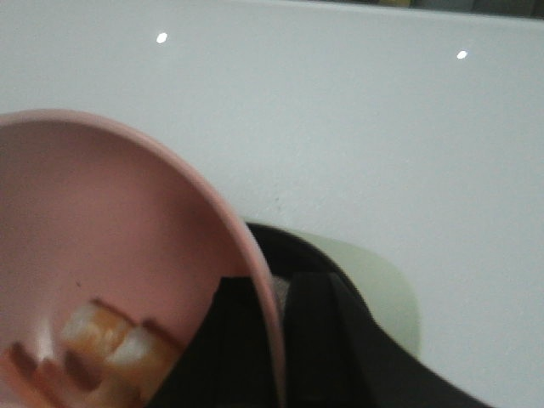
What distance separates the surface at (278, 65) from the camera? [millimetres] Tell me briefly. The depth is 424 mm.
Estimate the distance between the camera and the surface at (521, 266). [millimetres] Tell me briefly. The surface at (521, 266) sits about 284 mm away.
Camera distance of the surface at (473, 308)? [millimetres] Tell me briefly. Maybe 273 mm.
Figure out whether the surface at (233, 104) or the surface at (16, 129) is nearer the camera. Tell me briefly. The surface at (16, 129) is the nearer one.
